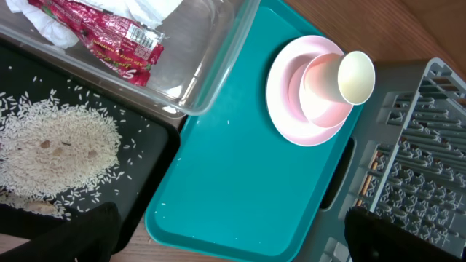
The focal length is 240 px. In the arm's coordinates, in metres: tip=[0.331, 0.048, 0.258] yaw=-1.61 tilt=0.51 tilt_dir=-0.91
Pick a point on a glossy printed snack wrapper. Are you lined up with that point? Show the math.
Glossy printed snack wrapper: pixel (121, 43)
Spot straight below the gripper: (160, 132)
Error right in the picture ≈ -0.043 m
Error up in the picture ≈ 0.110 m
Picture right, in the arm's axes = (cos(yaw), sin(yaw)) = (cos(-1.61), sin(-1.61)) = (-0.039, -0.999)
Picture up, in the arm's axes = (-sin(yaw), cos(yaw)) = (0.999, -0.039)
Move = error right · picture right + error up · picture up = -0.043 · (-0.039, -0.999) + 0.110 · (0.999, -0.039) = (0.112, 0.039) m
Goal = tip + move = (0.331, 0.048) + (0.112, 0.039) = (0.443, 0.087) m
Distance to move = √(0.112² + 0.039²) = 0.119 m
Lined up (within 0.02 m)? 0.119 ≥ 0.02, so no
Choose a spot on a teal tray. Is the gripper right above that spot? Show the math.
Teal tray: pixel (231, 209)
Spot straight below the gripper: (160, 132)
Error right in the picture ≈ 0.111 m
Error up in the picture ≈ -0.138 m
Picture right, in the arm's axes = (cos(yaw), sin(yaw)) = (cos(-1.61), sin(-1.61)) = (-0.039, -0.999)
Picture up, in the arm's axes = (-sin(yaw), cos(yaw)) = (0.999, -0.039)
Move = error right · picture right + error up · picture up = 0.111 · (-0.039, -0.999) + (-0.138) · (0.999, -0.039) = (-0.142, -0.106) m
Goal = tip + move = (0.331, 0.048) + (-0.142, -0.106) = (0.189, -0.058) m
Distance to move = √((-0.142)² + (-0.106)²) = 0.177 m
Lined up (within 0.02 m)? 0.177 ≥ 0.02, so no
